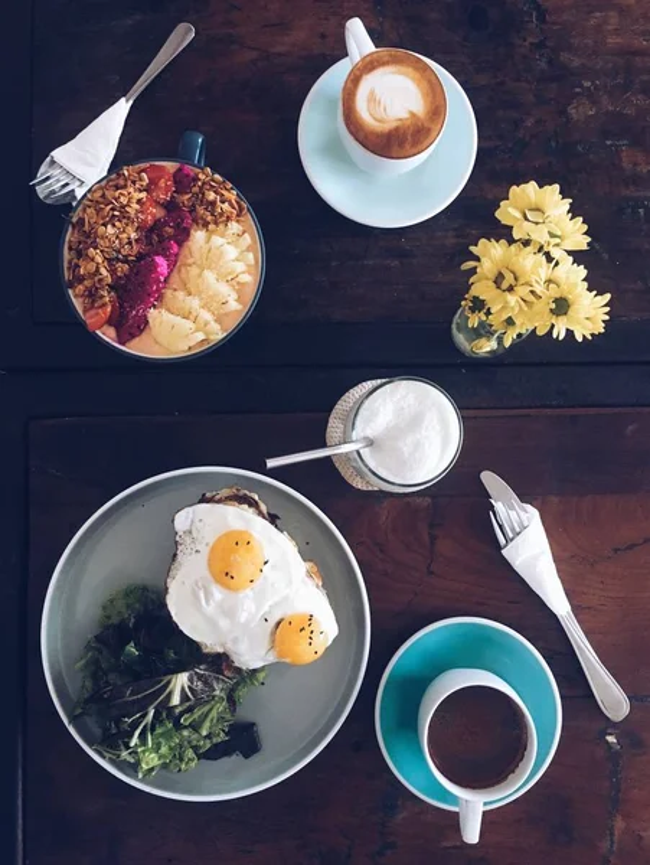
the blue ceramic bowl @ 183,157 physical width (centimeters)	15.6
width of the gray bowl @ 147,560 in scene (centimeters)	25.8
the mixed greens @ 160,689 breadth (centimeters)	13.9
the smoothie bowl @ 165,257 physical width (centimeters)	15.2
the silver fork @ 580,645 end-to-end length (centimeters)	19.9
